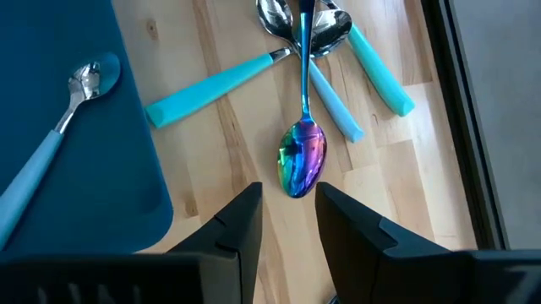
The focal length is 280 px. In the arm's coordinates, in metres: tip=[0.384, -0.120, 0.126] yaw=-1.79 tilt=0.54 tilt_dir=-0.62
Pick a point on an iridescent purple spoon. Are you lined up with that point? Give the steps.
Iridescent purple spoon: at (303, 144)
Where the gripper would land: (248, 193)
Error right in the image ≈ 0.040 m
Error up in the image ≈ 0.039 m
Image right, in the arm's axes = (cos(yaw), sin(yaw)) = (cos(-1.79), sin(-1.79)) = (-0.217, -0.976)
Image up, in the arm's axes = (-sin(yaw), cos(yaw)) = (0.976, -0.217)
Move = error right × image right + error up × image up = 0.040 × (-0.217, -0.976) + 0.039 × (0.976, -0.217) = (0.029, -0.048) m
Target = tip + move = (0.384, -0.120) + (0.029, -0.048) = (0.413, -0.168) m
Length of the move = √(0.029² + (-0.048)²) = 0.056 m
Lined up (within 0.02 m)? 0.056 ≥ 0.02, so no
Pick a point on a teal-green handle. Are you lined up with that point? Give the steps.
Teal-green handle: at (173, 108)
Where the gripper would land: (248, 193)
Error right in the image ≈ -0.061 m
Error up in the image ≈ 0.066 m
Image right, in the arm's axes = (cos(yaw), sin(yaw)) = (cos(-1.79), sin(-1.79)) = (-0.217, -0.976)
Image up, in the arm's axes = (-sin(yaw), cos(yaw)) = (0.976, -0.217)
Move = error right × image right + error up × image up = -0.061 × (-0.217, -0.976) + 0.066 × (0.976, -0.217) = (0.078, 0.045) m
Target = tip + move = (0.384, -0.120) + (0.078, 0.045) = (0.462, -0.075) m
Length of the move = √(0.078² + 0.045²) = 0.090 m
Lined up (within 0.02 m)? 0.090 ≥ 0.02, so no
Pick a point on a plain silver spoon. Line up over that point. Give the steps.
Plain silver spoon: at (93, 80)
Where the gripper would land: (248, 193)
Error right in the image ≈ -0.119 m
Error up in the image ≈ 0.083 m
Image right, in the arm's axes = (cos(yaw), sin(yaw)) = (cos(-1.79), sin(-1.79)) = (-0.217, -0.976)
Image up, in the arm's axes = (-sin(yaw), cos(yaw)) = (0.976, -0.217)
Move = error right × image right + error up × image up = -0.119 × (-0.217, -0.976) + 0.083 × (0.976, -0.217) = (0.107, 0.098) m
Target = tip + move = (0.384, -0.120) + (0.107, 0.098) = (0.491, -0.022) m
Length of the move = √(0.107² + 0.098²) = 0.145 m
Lined up to begin with (within 0.02 m)? 0.145 ≥ 0.02, so no
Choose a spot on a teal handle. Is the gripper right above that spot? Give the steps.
Teal handle: at (395, 97)
Where the gripper would land: (248, 193)
Error right in the image ≈ 0.139 m
Error up in the image ≈ 0.090 m
Image right, in the arm's axes = (cos(yaw), sin(yaw)) = (cos(-1.79), sin(-1.79)) = (-0.217, -0.976)
Image up, in the arm's axes = (-sin(yaw), cos(yaw)) = (0.976, -0.217)
Move = error right × image right + error up × image up = 0.139 × (-0.217, -0.976) + 0.090 × (0.976, -0.217) = (0.058, -0.155) m
Target = tip + move = (0.384, -0.120) + (0.058, -0.155) = (0.442, -0.275) m
Length of the move = √(0.058² + (-0.155)²) = 0.165 m
Lined up (within 0.02 m)? 0.165 ≥ 0.02, so no
